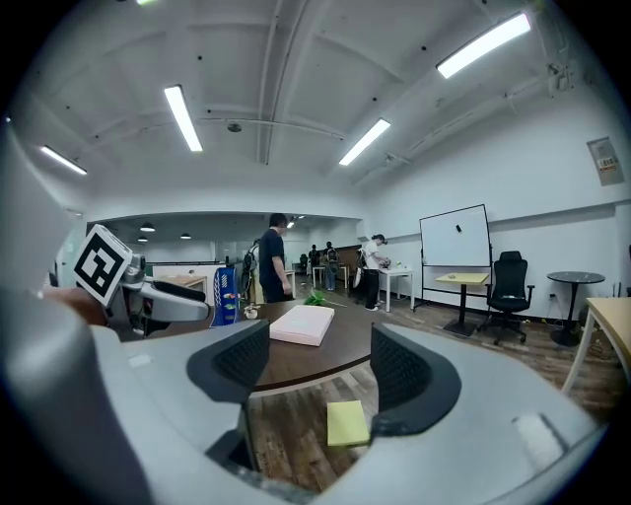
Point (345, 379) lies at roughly 1047 mm from the camera.
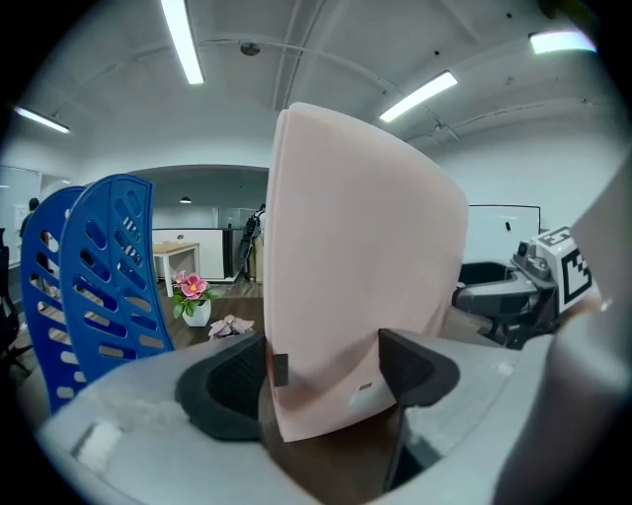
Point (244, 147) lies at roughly 2093 mm from the camera.
